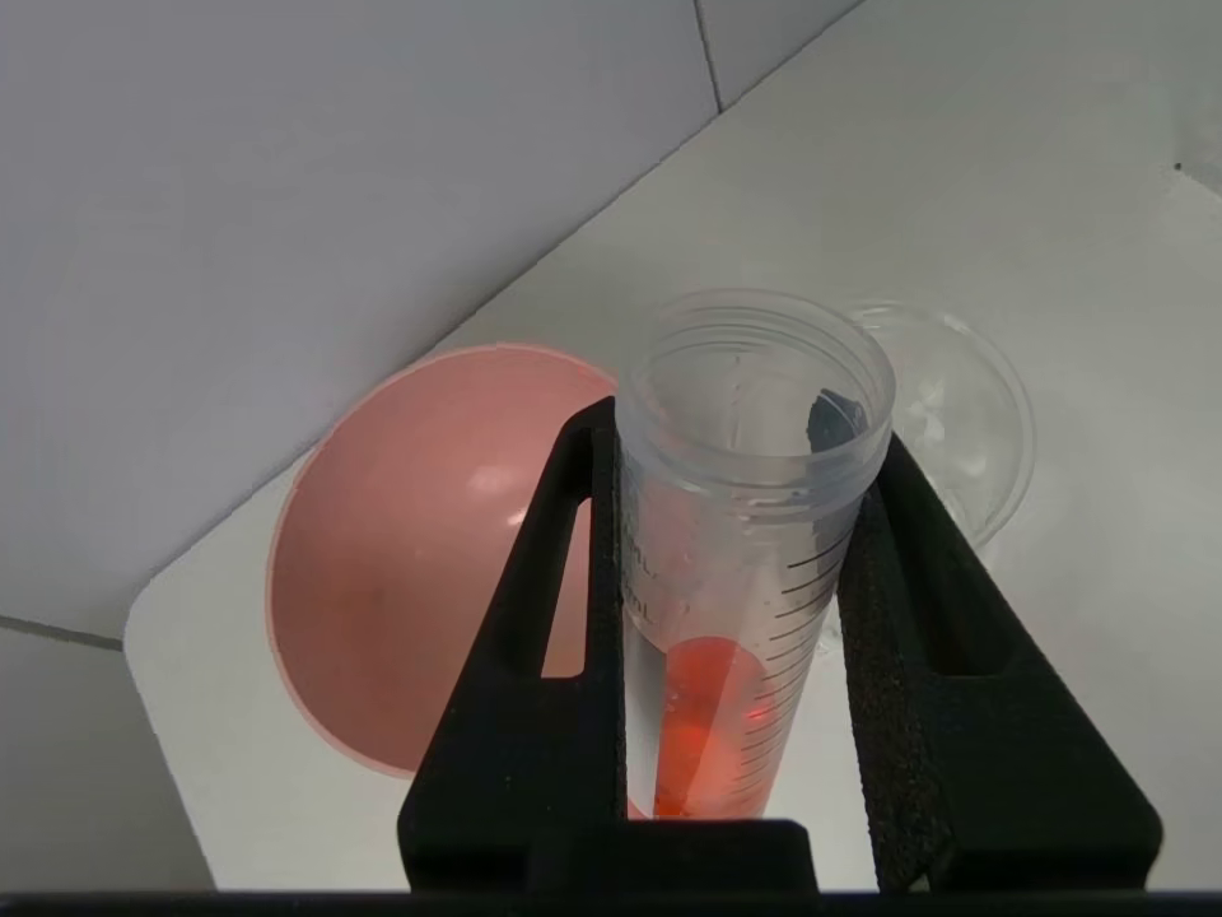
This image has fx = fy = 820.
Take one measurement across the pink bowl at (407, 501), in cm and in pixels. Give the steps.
Real size ≈ 14.1 cm
Edges: (308, 716), (502, 344)
Size in the image = √((502 - 308)² + (716 - 344)²) = 420 px
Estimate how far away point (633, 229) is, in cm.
40.0
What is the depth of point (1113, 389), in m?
0.32
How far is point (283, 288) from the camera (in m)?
0.33
